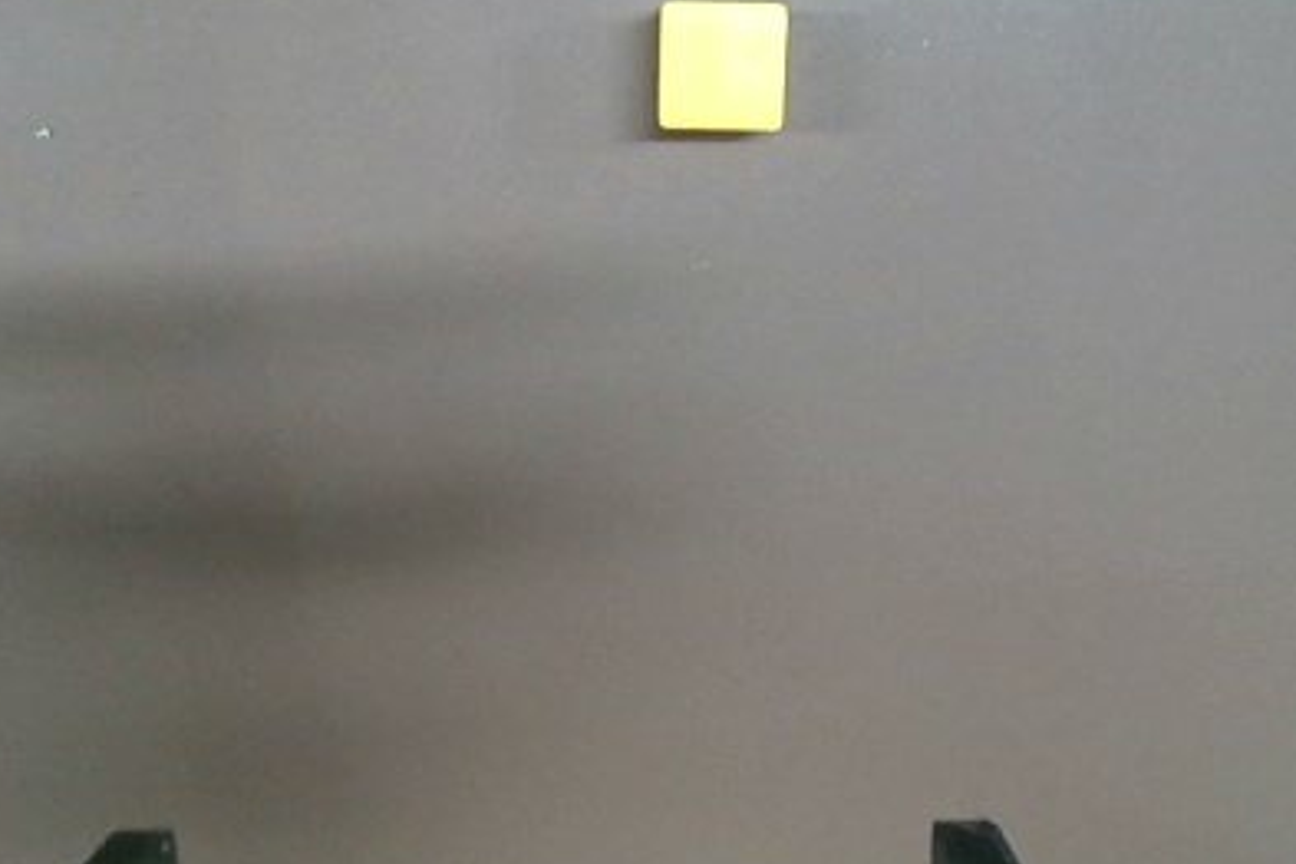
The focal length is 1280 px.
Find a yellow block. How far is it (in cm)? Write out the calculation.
Pixel: (723, 47)
Edges: (723, 1), (723, 130)
Apparent size = 130 - 1 = 129 px
Real size ≈ 5.1 cm
Distance = focal length · real size / apparent size = 1280 · 5.1 / 129 = 50.6 cm
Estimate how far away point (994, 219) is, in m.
0.570
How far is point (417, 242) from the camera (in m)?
0.575
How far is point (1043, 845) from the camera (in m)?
0.644
